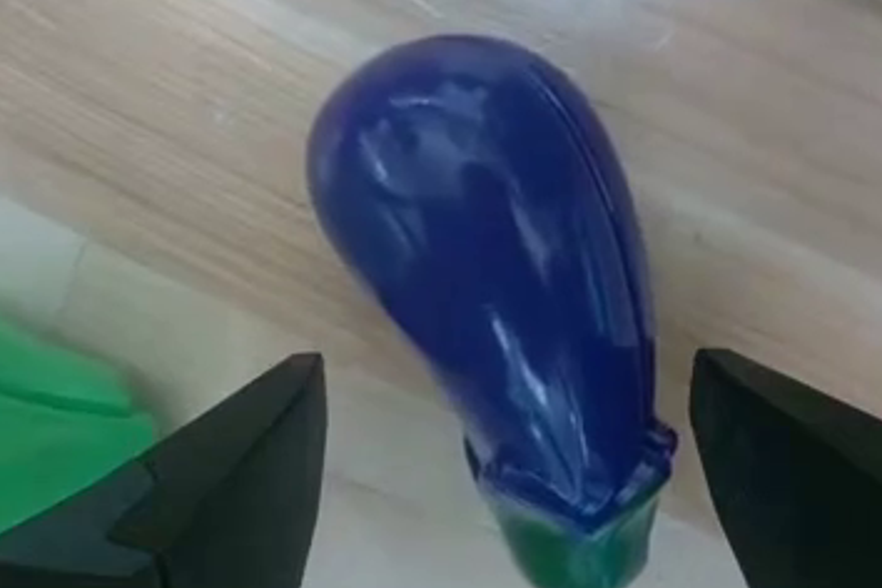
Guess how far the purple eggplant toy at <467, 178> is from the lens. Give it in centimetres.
8.6 cm

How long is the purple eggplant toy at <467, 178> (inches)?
2.4 in

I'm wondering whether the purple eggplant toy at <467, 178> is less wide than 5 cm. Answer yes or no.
Yes

